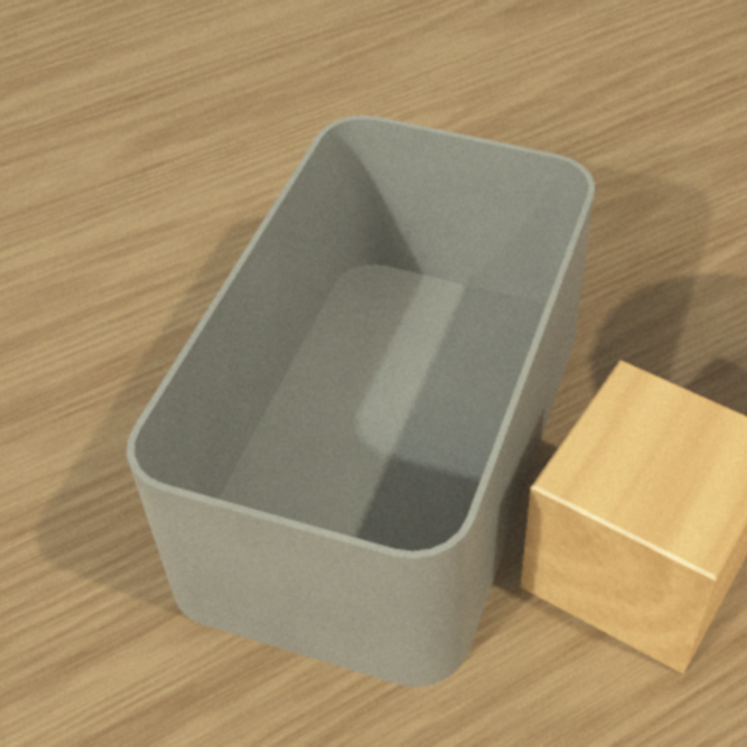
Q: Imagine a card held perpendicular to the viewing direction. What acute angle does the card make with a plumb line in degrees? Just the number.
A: 50
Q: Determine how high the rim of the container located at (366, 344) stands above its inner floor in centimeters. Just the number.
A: 5.4
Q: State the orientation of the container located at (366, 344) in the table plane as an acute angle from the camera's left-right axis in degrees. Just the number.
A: 70
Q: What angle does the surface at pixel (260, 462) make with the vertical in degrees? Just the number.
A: 90
